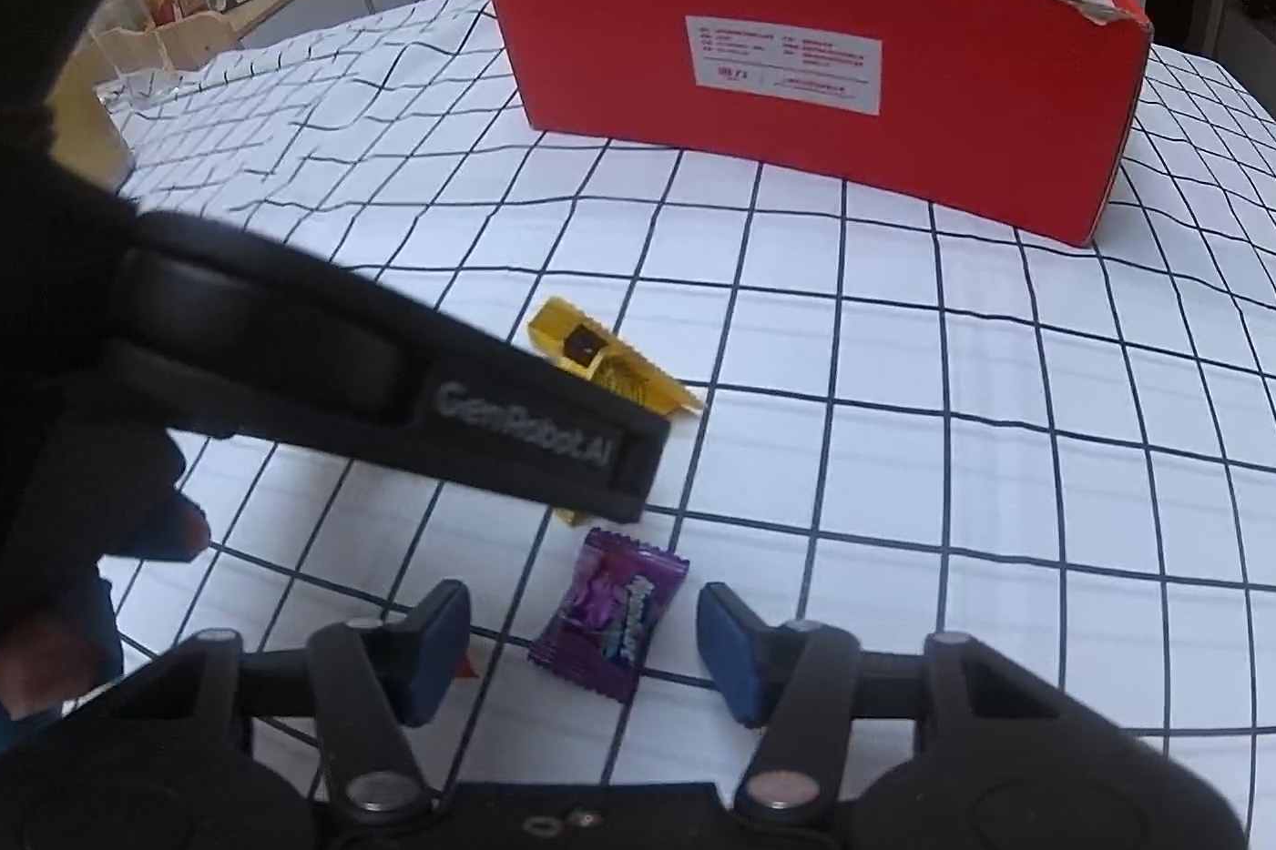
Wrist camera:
Want the red cardboard box @ x=943, y=45 farther from the image centre? Push it from which side, left or right?
left

If the left half of the photo were blacked out, could you still see the part of the red cardboard box @ x=943, y=45?
yes

